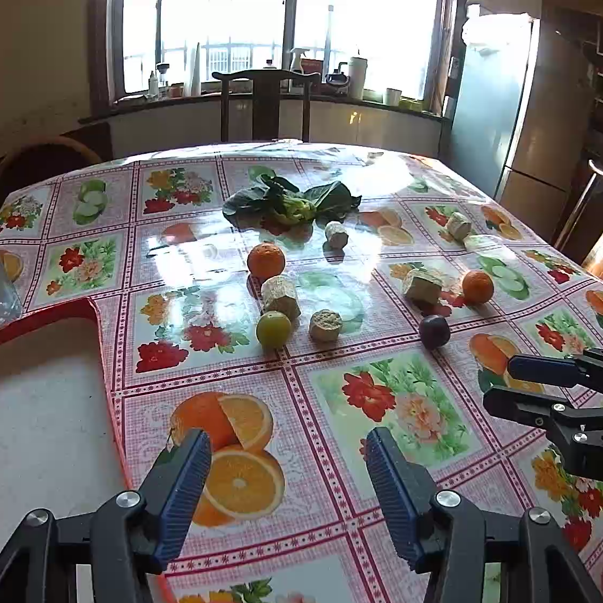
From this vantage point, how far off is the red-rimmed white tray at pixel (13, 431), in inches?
Maybe 6.8 inches.
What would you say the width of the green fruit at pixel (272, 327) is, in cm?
About 2.5 centimeters.
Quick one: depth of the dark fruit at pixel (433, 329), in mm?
Somewhere near 249 millimeters.
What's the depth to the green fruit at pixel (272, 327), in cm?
Maybe 23.6 centimeters.
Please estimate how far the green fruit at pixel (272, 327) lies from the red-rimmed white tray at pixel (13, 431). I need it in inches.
approx 8.4 inches
